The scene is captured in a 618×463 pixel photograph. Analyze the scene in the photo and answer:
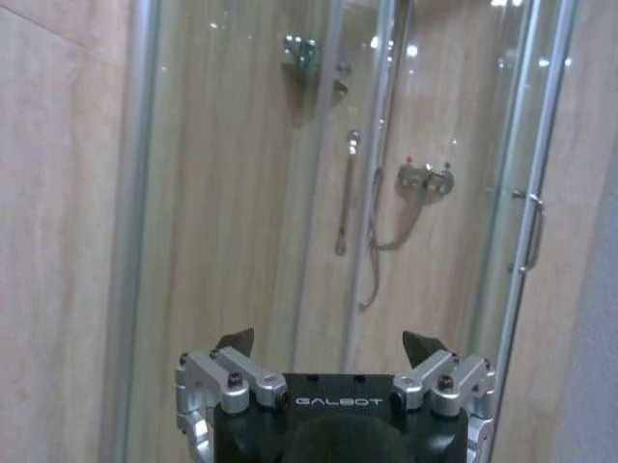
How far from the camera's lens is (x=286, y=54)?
1.10 m

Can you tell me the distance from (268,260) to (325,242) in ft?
0.75

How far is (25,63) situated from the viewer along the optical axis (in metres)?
0.41

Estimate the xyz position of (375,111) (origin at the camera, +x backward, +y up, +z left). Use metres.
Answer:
(-0.512, 0.152, -0.101)

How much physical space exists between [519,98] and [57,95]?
1268mm

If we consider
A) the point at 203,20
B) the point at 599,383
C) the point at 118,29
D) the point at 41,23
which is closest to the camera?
the point at 41,23

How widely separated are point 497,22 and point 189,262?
1197 millimetres

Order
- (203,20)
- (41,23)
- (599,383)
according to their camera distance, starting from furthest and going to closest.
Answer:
(599,383) → (203,20) → (41,23)

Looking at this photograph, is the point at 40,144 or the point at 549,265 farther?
the point at 549,265

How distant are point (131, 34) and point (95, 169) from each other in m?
0.19

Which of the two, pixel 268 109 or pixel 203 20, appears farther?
pixel 268 109

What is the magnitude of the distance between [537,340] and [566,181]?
0.42 metres

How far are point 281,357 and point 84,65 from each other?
1.02m

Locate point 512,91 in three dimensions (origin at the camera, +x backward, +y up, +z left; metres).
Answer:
(-1.094, 0.381, -0.697)

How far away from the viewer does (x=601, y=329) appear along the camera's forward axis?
3.426 ft

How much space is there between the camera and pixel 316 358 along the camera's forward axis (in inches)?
49.59

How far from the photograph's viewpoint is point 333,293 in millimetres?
1231

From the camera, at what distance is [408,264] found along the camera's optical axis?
3.839 feet

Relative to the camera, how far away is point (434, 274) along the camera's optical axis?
1150 millimetres

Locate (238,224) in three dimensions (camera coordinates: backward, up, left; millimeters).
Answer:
(-980, 27, 231)

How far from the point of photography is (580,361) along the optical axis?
105.6 centimetres

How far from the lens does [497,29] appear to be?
43.93 inches

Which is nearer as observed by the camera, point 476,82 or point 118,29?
point 118,29
